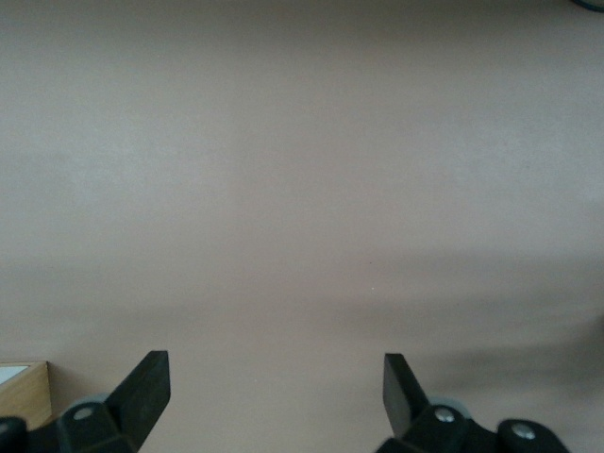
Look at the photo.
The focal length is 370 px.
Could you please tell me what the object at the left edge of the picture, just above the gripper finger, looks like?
A light wooden box or block
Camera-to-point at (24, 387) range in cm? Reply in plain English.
The scene depth at the point at (24, 387) is 44.4 cm.
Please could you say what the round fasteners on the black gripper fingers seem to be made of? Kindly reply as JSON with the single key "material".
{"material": "metal"}
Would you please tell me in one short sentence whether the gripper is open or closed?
The gripper is open.
